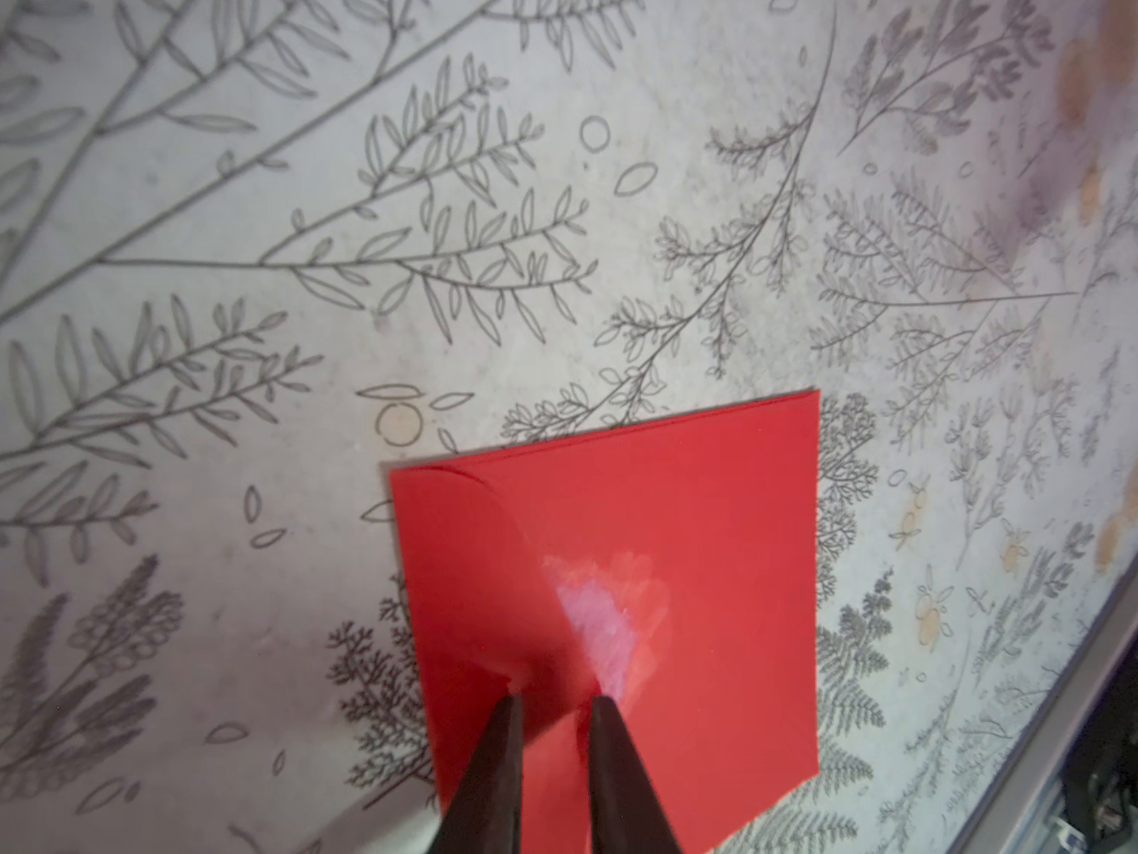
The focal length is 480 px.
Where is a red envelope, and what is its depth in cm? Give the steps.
Location: (713, 529)
Edges: (602, 430), (659, 794)
Size in pixels = sqrt((659 - 602)**2 + (794 - 430)**2) = 368 px
Physical size ~ 8.5 cm
Depth = focal length * physical size / size in pixels = 480 * 8.5 / 368 = 11.1 cm
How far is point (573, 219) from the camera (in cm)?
9.0
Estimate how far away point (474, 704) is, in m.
0.092
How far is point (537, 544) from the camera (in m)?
0.093
